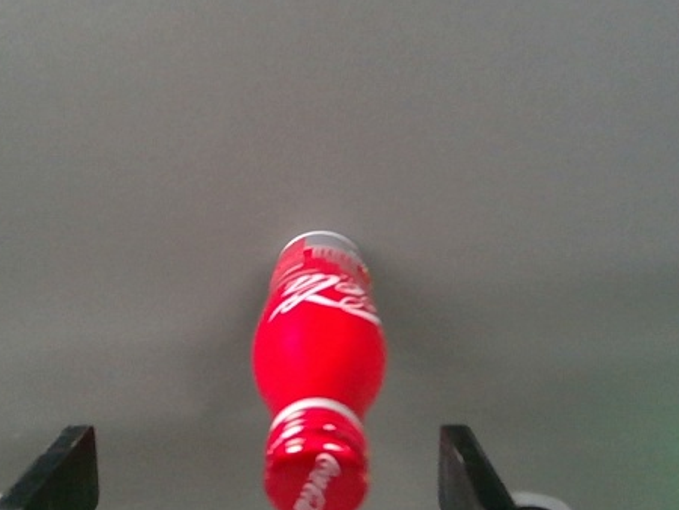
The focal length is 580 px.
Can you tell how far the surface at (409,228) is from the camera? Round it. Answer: 13 inches
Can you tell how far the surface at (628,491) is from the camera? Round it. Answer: 15 inches
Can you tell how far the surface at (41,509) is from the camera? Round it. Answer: 4 inches
